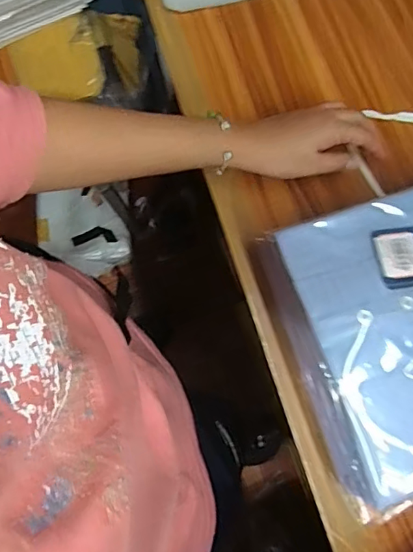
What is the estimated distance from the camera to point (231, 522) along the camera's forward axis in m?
1.33

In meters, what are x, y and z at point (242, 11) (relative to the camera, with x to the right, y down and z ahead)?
(0.042, -0.301, 0.532)

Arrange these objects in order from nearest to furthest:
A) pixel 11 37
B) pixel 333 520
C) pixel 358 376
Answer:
1. pixel 358 376
2. pixel 333 520
3. pixel 11 37

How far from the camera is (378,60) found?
56.1cm

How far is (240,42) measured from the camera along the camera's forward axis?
0.55 meters

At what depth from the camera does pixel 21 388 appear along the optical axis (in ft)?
0.73

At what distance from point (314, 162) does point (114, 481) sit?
29.6 cm

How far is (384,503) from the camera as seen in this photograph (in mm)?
386

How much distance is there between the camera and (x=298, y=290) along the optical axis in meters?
0.40

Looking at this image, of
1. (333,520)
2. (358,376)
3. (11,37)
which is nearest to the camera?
(358,376)

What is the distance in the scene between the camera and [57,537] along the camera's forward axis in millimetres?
221

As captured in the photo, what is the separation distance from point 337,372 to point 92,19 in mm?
446

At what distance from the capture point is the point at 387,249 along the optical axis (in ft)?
1.32

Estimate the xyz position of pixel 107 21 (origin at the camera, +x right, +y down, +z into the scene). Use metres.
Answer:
(-0.116, -0.298, 0.549)

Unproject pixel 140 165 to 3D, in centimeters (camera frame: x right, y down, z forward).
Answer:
(-5.2, -8.9, 38.8)

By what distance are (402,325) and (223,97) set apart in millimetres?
344

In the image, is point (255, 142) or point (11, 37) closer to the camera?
point (255, 142)

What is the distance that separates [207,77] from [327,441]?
404 mm

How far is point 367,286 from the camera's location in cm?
39.8

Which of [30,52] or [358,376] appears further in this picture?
[30,52]

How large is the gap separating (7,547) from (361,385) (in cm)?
26.2

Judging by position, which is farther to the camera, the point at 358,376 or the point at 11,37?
the point at 11,37

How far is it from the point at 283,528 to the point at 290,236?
1077 mm
